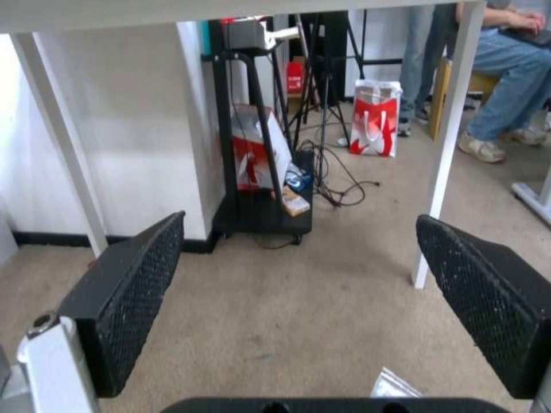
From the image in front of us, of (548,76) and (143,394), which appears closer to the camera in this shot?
(143,394)

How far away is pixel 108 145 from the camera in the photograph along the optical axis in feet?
3.347

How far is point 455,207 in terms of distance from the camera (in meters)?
1.293

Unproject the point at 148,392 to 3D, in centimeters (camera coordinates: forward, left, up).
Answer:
(73.1, 33.5, -36.2)

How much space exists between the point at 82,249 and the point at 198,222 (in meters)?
0.555

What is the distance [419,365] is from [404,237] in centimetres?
49.2

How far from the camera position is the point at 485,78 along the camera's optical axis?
5.510 ft

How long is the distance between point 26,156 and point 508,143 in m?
2.612

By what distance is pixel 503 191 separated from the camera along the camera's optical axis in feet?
4.496

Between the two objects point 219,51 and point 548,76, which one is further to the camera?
point 548,76

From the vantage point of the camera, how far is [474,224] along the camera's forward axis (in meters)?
1.189

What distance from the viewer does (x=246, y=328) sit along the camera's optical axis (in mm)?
862

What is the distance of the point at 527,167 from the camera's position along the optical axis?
1551 mm

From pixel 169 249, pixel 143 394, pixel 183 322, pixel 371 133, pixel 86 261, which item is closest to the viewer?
pixel 169 249

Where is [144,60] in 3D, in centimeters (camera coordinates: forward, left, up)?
(89.0, 42.2, 36.1)

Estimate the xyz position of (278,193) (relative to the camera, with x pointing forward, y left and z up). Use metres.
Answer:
(1.131, -0.012, 0.049)

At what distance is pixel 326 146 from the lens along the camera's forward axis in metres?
1.892

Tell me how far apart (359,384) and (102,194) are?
3.475ft

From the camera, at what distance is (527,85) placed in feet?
4.809

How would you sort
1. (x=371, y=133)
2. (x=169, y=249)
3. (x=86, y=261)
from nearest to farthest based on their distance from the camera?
(x=169, y=249), (x=86, y=261), (x=371, y=133)

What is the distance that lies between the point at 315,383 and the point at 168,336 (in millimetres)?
458

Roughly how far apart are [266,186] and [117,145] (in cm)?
60.3

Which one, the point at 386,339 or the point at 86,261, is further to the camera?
the point at 86,261
